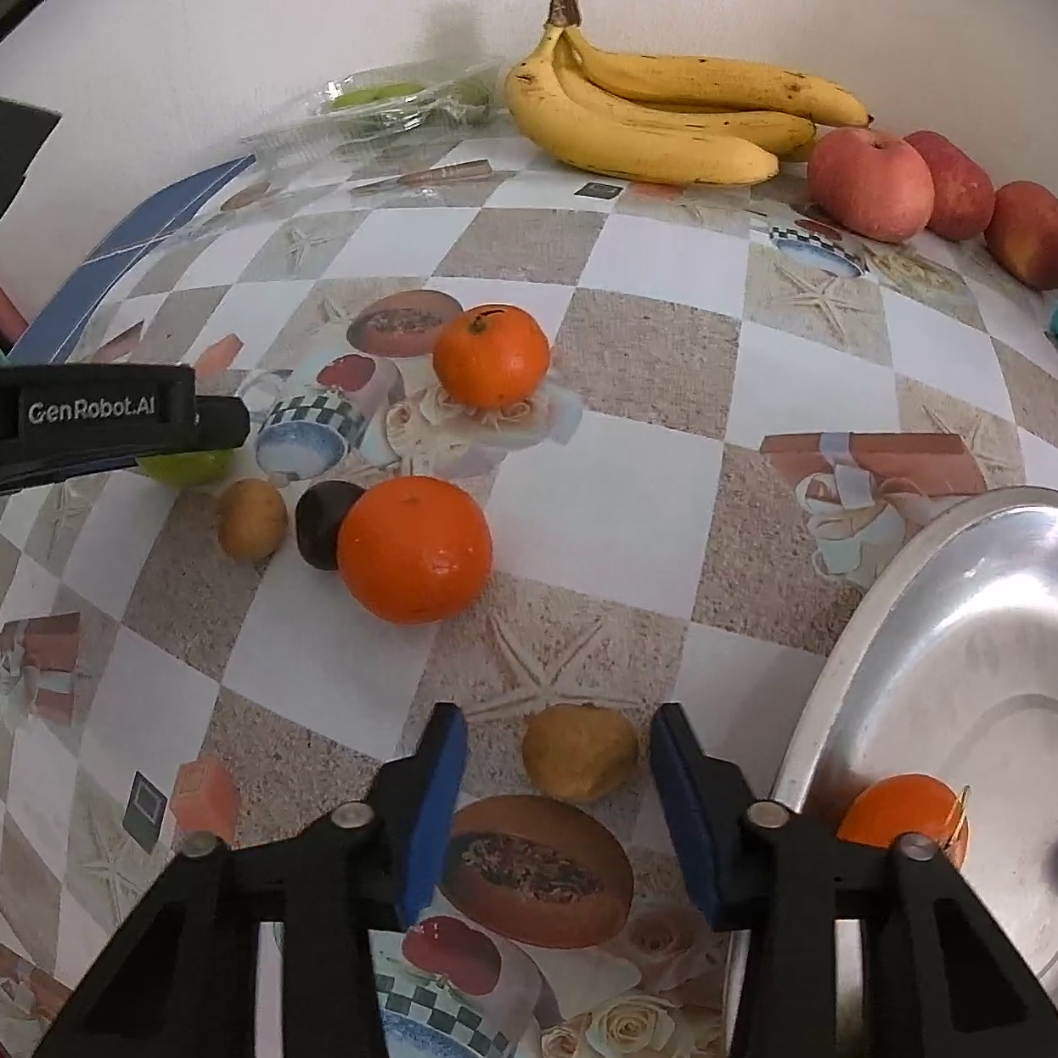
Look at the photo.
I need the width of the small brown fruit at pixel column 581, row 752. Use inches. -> 1.0 inches
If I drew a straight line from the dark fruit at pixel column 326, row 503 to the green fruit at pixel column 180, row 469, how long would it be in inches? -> 2.8 inches
